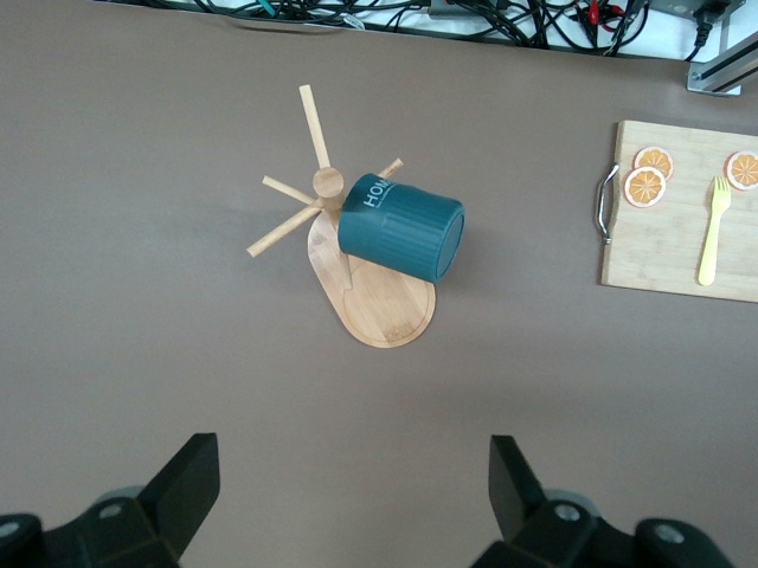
gripper-frame offset to the ribbed teal cup - 1.0 inches right / 3.7 inches up / 9.5 inches forward
